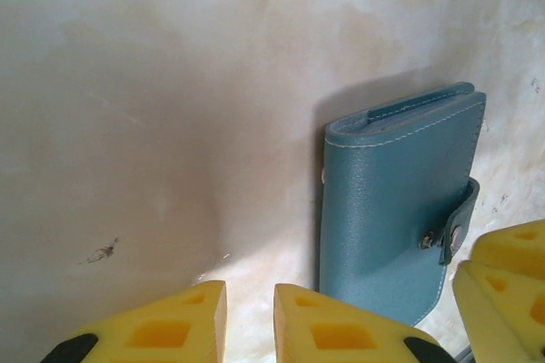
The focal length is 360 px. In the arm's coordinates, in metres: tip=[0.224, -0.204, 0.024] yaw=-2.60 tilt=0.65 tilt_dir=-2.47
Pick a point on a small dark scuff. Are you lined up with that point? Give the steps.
Small dark scuff: at (104, 252)
Where the gripper would land if it went straight down: (225, 274)
Gap right in the image ≈ -0.031 m
Gap up in the image ≈ 0.020 m
Image right, in the arm's axes = (cos(yaw), sin(yaw)) = (cos(-2.60), sin(-2.60)) = (-0.857, -0.516)
Image up, in the arm's axes = (-sin(yaw), cos(yaw)) = (0.516, -0.857)
Move = gap right × image right + gap up × image up = -0.031 × (-0.857, -0.516) + 0.020 × (0.516, -0.857) = (0.037, -0.001) m
Target = tip + move = (0.224, -0.204) + (0.037, -0.001) = (0.261, -0.205) m
Distance to move = √(0.037² + (-0.001)²) = 0.037 m
Lined up (within 0.02 m)? 0.037 ≥ 0.02, so no
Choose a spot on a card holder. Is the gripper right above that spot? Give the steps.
Card holder: at (401, 191)
Where the gripper would land if it went straight down: (225, 274)
Gap right in the image ≈ 0.054 m
Gap up in the image ≈ 0.019 m
Image right, in the arm's axes = (cos(yaw), sin(yaw)) = (cos(-2.60), sin(-2.60)) = (-0.857, -0.516)
Image up, in the arm's axes = (-sin(yaw), cos(yaw)) = (0.516, -0.857)
Move = gap right × image right + gap up × image up = 0.054 × (-0.857, -0.516) + 0.019 × (0.516, -0.857) = (-0.036, -0.044) m
Target = tip + move = (0.224, -0.204) + (-0.036, -0.044) = (0.188, -0.248) m
Distance to move = √((-0.036)² + (-0.044)²) = 0.057 m
Lined up (within 0.02 m)? 0.057 ≥ 0.02, so no
